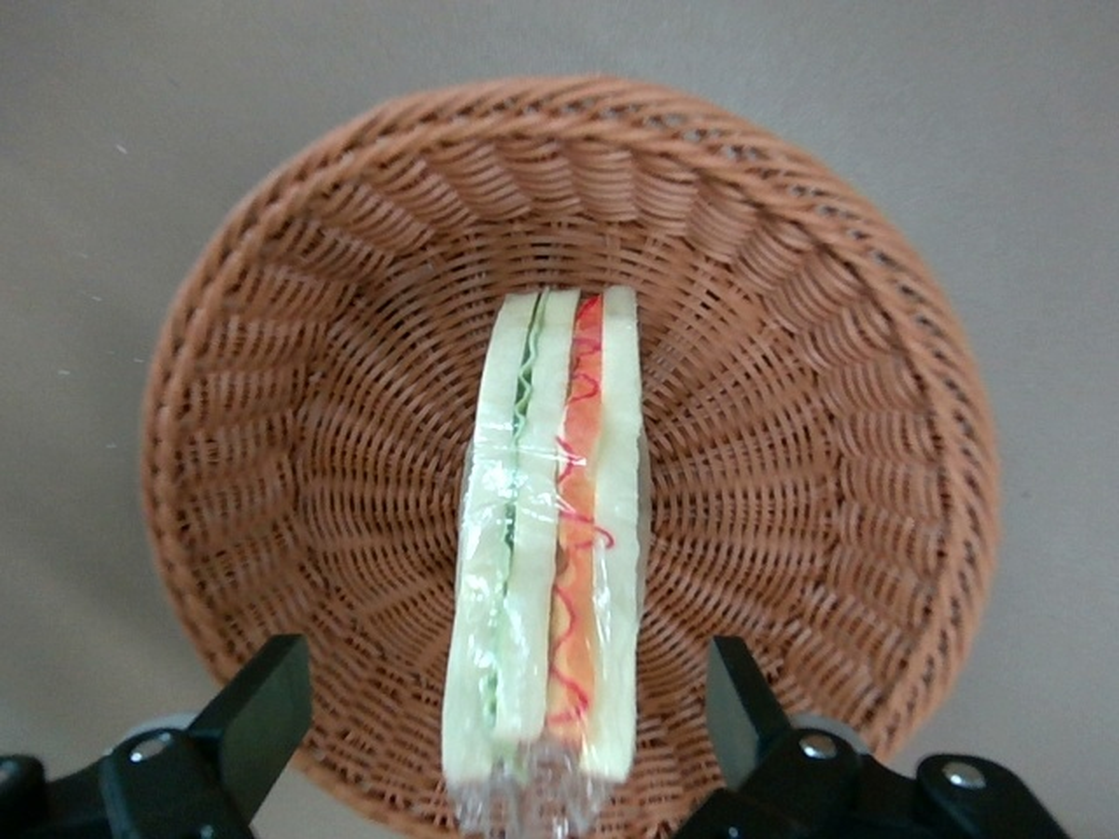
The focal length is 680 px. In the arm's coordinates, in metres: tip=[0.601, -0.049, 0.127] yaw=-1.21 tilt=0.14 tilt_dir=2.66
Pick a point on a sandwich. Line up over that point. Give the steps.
Sandwich: pixel (544, 558)
Where the gripper would land: (522, 617)
Error right in the image ~ 0.005 m
Error up in the image ~ 0.011 m
Image right, in the arm's axes = (cos(yaw), sin(yaw)) = (cos(-1.21), sin(-1.21)) = (0.353, -0.936)
Image up, in the arm's axes = (-sin(yaw), cos(yaw)) = (0.936, 0.353)
Move = error right * image right + error up * image up = 0.005 * (0.353, -0.936) + 0.011 * (0.936, 0.353) = (0.012, -0.001) m
Goal = tip + move = (0.601, -0.049) + (0.012, -0.001) = (0.613, -0.050) m
Length of the move = sqrt(0.012**2 + (-0.001)**2) = 0.012 m
Already lined up (within 0.02 m)? 0.012 < 0.02, so yes
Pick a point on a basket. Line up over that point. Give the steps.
Basket: pixel (315, 439)
Where the gripper would land: (522, 617)
Error right in the image ~ -0.101 m
Error up in the image ~ 0.018 m
Image right, in the arm's axes = (cos(yaw), sin(yaw)) = (cos(-1.21), sin(-1.21)) = (0.353, -0.936)
Image up, in the arm's axes = (-sin(yaw), cos(yaw)) = (0.936, 0.353)
Move = error right * image right + error up * image up = -0.101 * (0.353, -0.936) + 0.018 * (0.936, 0.353) = (-0.019, 0.101) m
Goal = tip + move = (0.601, -0.049) + (-0.019, 0.101) = (0.582, 0.052) m
Length of the move = sqrt((-0.019)**2 + 0.101**2) = 0.103 m
Already lined up (within 0.02 m)? 0.103 >= 0.02, so no
